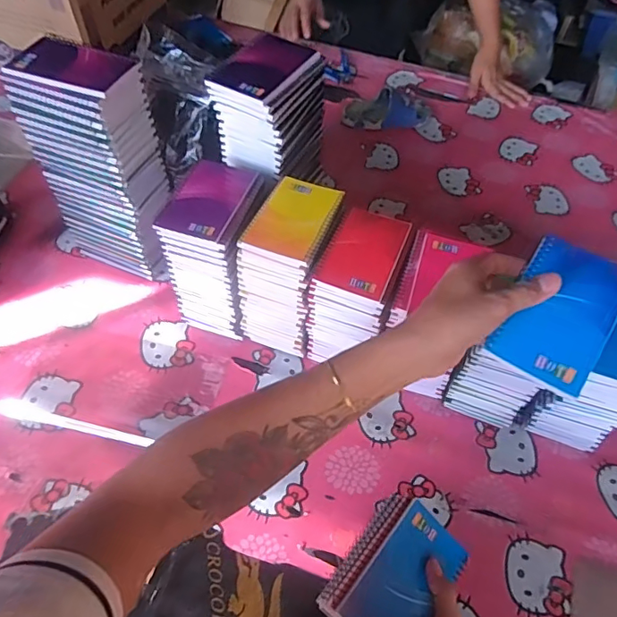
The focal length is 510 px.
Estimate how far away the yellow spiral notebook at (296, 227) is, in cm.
61.3
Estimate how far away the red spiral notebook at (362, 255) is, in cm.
59.7
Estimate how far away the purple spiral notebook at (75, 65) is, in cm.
58.7
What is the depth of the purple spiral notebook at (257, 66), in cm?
61.1
